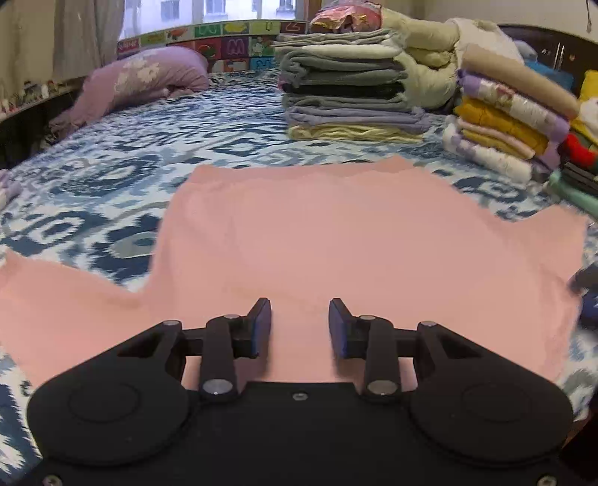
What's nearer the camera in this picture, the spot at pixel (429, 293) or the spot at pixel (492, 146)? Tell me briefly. The nearer one is the spot at pixel (429, 293).
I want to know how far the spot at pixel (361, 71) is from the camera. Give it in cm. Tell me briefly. It's 43.7 centimetres away.
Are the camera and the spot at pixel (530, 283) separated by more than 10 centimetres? yes
